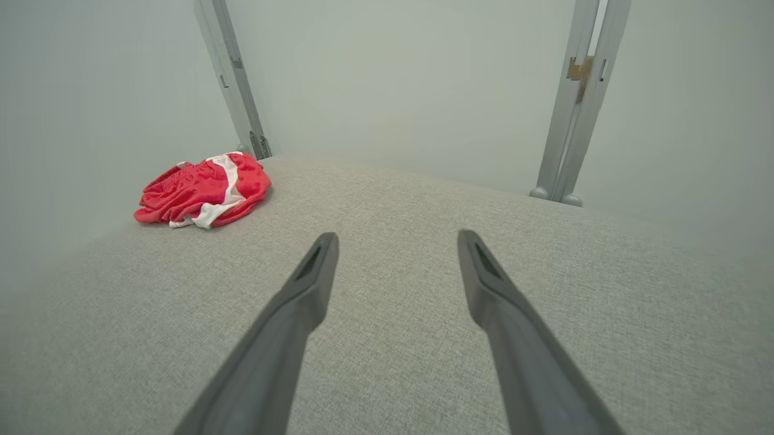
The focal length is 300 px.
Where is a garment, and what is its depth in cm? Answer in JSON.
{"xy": [205, 194], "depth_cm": 37.9}
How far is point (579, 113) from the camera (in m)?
0.554
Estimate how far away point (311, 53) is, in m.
0.823
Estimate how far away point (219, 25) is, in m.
0.871
